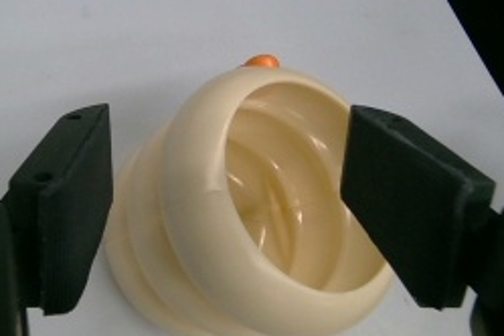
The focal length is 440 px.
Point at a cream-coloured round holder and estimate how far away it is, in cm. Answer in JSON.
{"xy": [243, 258], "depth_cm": 13.2}
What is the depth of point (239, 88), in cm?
15.9
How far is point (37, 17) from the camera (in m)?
0.241
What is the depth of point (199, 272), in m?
0.139
